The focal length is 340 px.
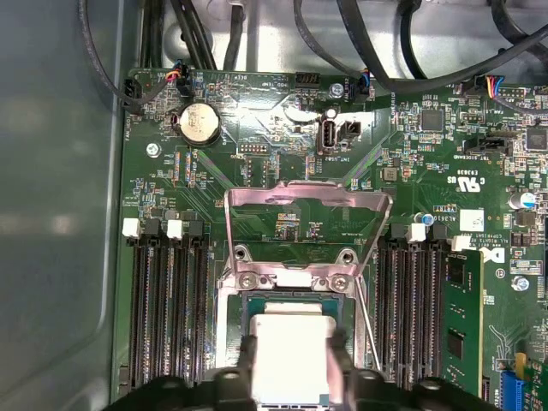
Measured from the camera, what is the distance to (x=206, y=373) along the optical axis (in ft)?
0.560

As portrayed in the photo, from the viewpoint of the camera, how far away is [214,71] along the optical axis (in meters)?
0.179

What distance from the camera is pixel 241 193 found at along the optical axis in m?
0.174

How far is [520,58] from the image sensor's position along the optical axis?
0.195 m

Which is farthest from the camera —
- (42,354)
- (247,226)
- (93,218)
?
(247,226)

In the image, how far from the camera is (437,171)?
0.180 meters

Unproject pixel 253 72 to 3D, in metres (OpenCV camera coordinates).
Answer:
(-0.011, -0.073, 0.180)

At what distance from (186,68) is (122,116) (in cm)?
4.3

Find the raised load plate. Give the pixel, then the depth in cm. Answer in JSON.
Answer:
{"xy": [305, 215], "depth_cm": 17.8}

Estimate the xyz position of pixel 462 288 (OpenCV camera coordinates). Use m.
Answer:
(0.088, 0.036, 0.157)

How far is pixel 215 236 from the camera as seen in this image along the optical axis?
17.6cm

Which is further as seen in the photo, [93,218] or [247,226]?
[247,226]

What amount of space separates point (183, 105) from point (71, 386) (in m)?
0.137

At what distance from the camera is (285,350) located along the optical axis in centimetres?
16.2

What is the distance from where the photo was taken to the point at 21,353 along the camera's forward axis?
11.0 cm

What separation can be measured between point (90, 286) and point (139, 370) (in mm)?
51

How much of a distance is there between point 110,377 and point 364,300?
13.7 centimetres
